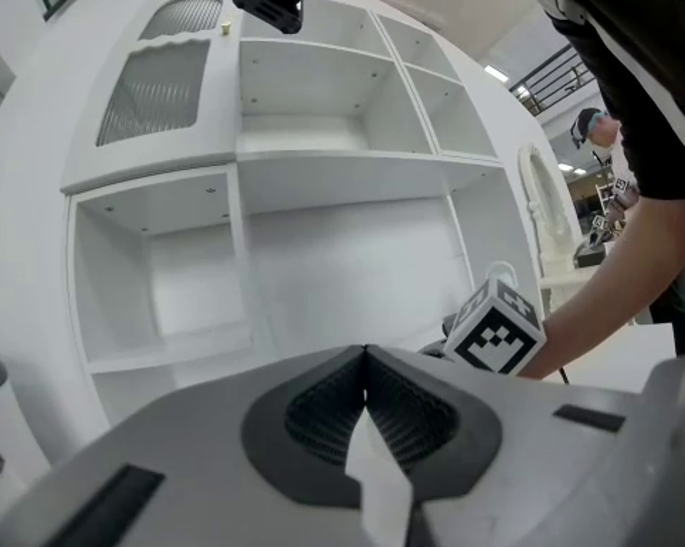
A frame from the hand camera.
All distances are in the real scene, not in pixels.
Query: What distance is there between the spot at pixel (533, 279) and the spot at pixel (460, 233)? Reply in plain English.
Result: roughly 31.2 cm
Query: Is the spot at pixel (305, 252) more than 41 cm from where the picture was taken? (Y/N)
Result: Y.
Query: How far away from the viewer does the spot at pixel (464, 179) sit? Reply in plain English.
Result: Around 55.2 cm.
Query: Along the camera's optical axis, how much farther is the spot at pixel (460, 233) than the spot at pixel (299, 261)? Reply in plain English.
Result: By about 17.2 cm.
